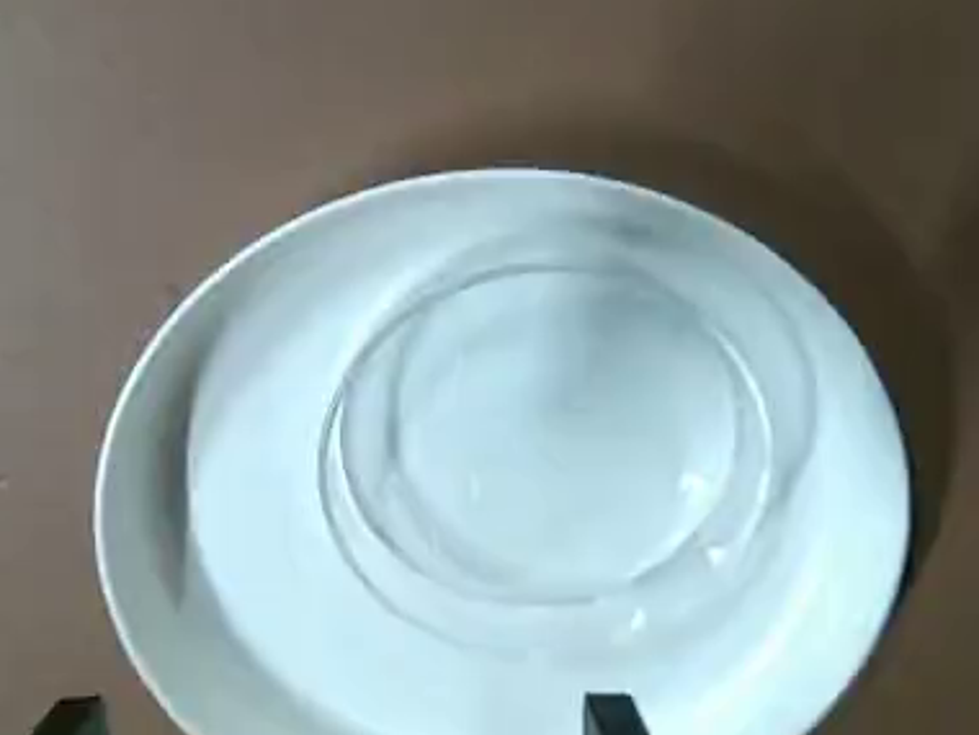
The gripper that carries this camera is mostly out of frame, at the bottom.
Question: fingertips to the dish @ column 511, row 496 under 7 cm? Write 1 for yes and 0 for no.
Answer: 0

